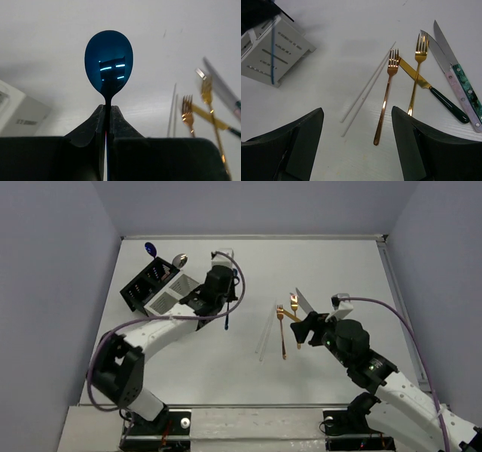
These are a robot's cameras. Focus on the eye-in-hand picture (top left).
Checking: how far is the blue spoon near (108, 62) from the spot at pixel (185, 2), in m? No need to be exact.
~0.37m
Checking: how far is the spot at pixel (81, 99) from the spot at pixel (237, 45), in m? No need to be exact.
~0.39m
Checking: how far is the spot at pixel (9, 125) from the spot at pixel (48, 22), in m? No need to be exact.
~0.23m
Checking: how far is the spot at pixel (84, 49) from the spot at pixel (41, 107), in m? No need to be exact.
~0.14m
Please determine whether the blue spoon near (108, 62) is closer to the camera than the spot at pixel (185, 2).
yes
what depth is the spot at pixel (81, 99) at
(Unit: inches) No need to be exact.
~12in
